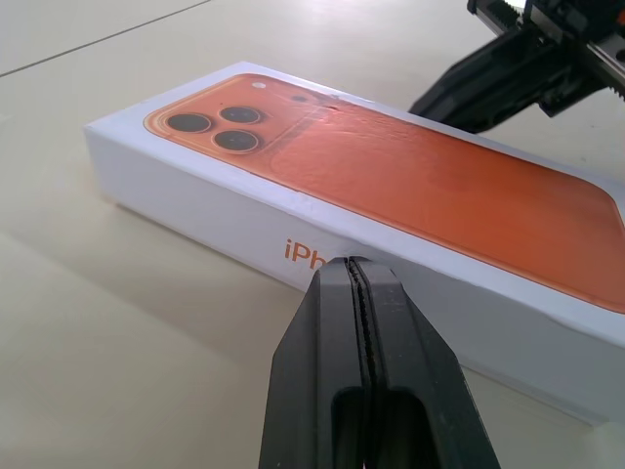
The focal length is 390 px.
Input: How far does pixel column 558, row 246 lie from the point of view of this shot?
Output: 10.9 centimetres
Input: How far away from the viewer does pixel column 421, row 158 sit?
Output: 13.9 centimetres
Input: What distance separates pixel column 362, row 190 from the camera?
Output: 11.7 centimetres
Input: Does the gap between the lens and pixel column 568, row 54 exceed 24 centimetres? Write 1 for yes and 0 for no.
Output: 0
